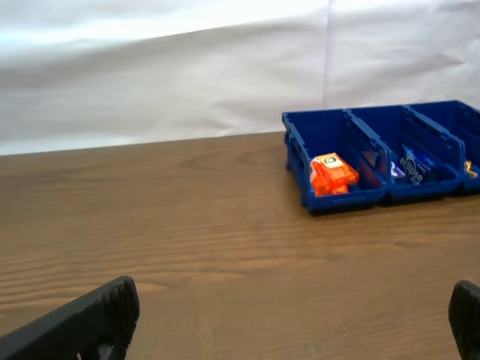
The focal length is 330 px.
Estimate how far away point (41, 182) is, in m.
0.472
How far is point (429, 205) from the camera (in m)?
0.420
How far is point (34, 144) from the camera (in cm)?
55.0
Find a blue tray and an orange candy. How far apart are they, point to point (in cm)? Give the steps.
Blue tray: at (444, 143), depth ~ 42.3 cm
Orange candy: at (335, 175), depth ~ 40.8 cm
Difference across the image ~ 15.1 cm
Depth difference = 42.3 - 40.8 = 1.5 cm
Straight-line distance = sqrt(difference across the image**2 + depth difference**2) = sqrt(15.1**2 + 1.5**2) = 15.2 cm
